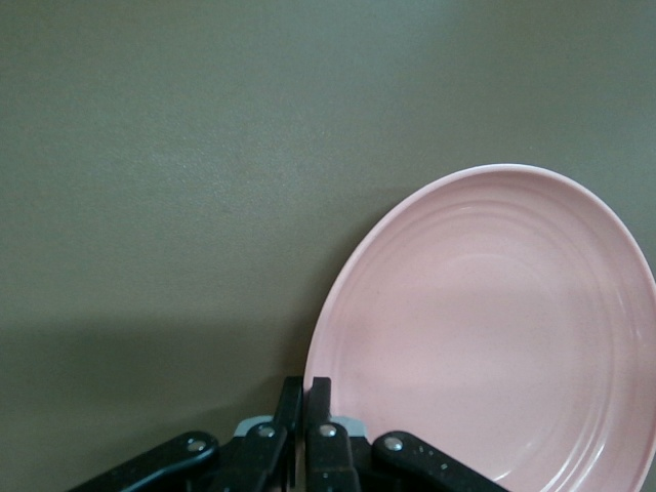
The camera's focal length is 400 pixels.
- Tell which is farther away: the point at (x=301, y=330) or the point at (x=585, y=402). Reply in plain English.
- Measured from the camera, the farther of the point at (x=301, y=330) and the point at (x=585, y=402) is the point at (x=585, y=402).
- Does the gap between the lens and the point at (x=433, y=48) exceed 0.45 metres? (Y/N)
- N
- Depth to the point at (x=87, y=229), please. Reply in plain English.
- In this image, the depth of the point at (x=87, y=229) is roughly 0.148 metres.
- How far away from the viewer does the point at (x=312, y=311) sit? Reply in plain English.
- Along the camera's viewing axis, the point at (x=312, y=311) is 0.174 metres out.
- Camera distance of the point at (x=233, y=380)? Reply in plain English.
- The camera's distance to the point at (x=233, y=380) comes out to 0.164 metres.
- How far is the point at (x=233, y=380) to the point at (x=433, y=48)? Reply in plain English.
- The point at (x=233, y=380) and the point at (x=433, y=48) sit about 0.182 metres from each other.
- Please tell me the depth of the point at (x=72, y=357) as seen from the camera. Reply in plain English.
- From where the picture was taken, the point at (x=72, y=357) is about 0.146 metres away.
